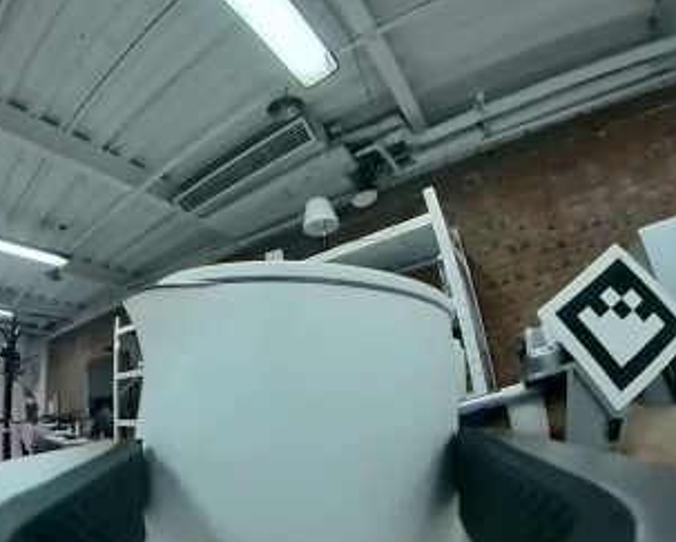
Can you tell me which is farther away, point <447, 54> or point <159, 242>?
Point <159, 242>.
Check if point <500, 246> is closer to camera than point <255, 41>. (yes/no)
No.
distance from camera to point <286, 250>?
Roughly 289 cm.
